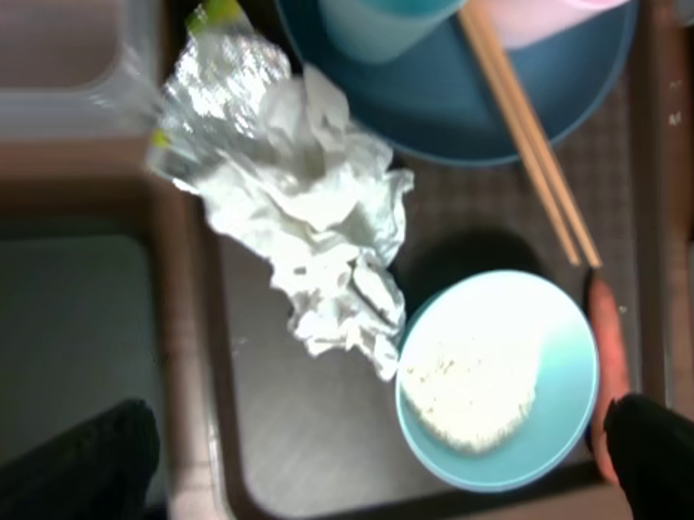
In standard image coordinates, is the x value of the light-blue bowl at (504, 299) less than half the image width?
1: yes
2: no
2

As the camera sees it, are both 'the gripper isn't left of the foil wrapper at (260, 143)' and 'the foil wrapper isn't right of the gripper' true?
1: no
2: yes
2

Seen from the wrist camera, if the arm fetches the foil wrapper and brings it back to the gripper's starting point, is the trip out a move to the left?
1: no
2: yes
2

Would taping a card over the left half of the image leave the light-blue bowl at (504, 299) mostly uncovered?
1: no
2: yes
2

